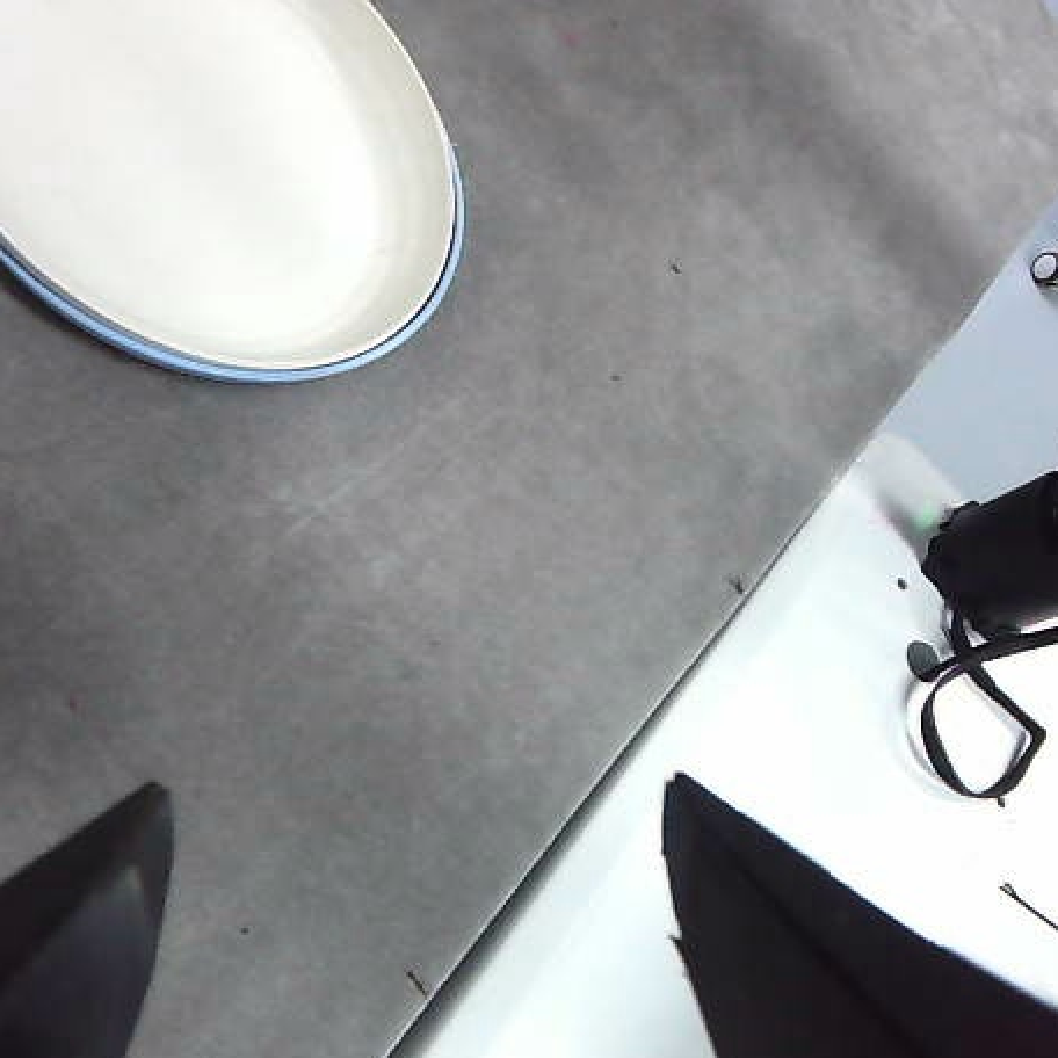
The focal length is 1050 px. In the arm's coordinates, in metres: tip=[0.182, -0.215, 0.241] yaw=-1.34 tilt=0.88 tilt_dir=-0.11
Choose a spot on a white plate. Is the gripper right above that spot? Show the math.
White plate: pixel (221, 182)
Where the gripper would land: (144, 971)
Error right in the image ≈ -0.006 m, after correcting for the viewing angle (in raw pixels, the point is right of the landing spot)
Error up in the image ≈ 0.284 m
Image right, in the arm's axes = (cos(yaw), sin(yaw)) = (cos(-1.34), sin(-1.34)) = (0.229, -0.973)
Image up, in the arm's axes = (-sin(yaw), cos(yaw)) = (0.973, 0.229)
Move = error right × image right + error up × image up = -0.006 × (0.229, -0.973) + 0.284 × (0.973, 0.229) = (0.275, 0.071) m
Target = tip + move = (0.182, -0.215) + (0.275, 0.071) = (0.457, -0.144) m
Distance to move = √(0.275² + 0.071²) = 0.284 m
Lined up (within 0.02 m)? 0.284 ≥ 0.02, so no
